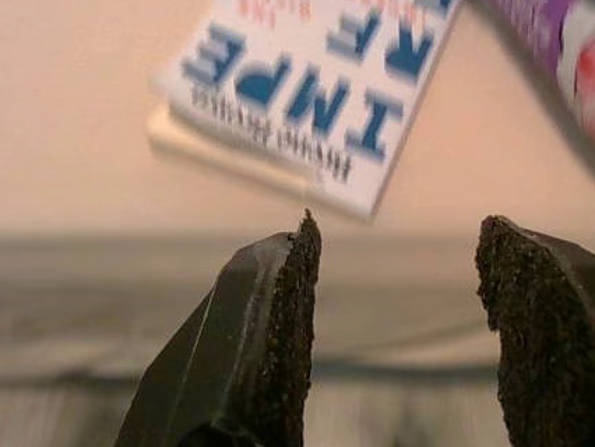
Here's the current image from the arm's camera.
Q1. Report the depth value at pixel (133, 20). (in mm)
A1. Pixel (133, 20) sits about 398 millimeters away.

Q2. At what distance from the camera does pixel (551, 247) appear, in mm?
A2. Its depth is about 81 millimeters.

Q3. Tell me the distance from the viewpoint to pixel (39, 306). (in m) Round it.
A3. I'd estimate 0.41 meters.

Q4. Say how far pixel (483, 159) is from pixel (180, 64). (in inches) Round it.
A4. Roughly 7 inches.

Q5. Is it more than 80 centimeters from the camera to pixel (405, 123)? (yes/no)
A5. no

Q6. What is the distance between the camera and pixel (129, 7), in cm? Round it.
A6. 40 centimeters or so.

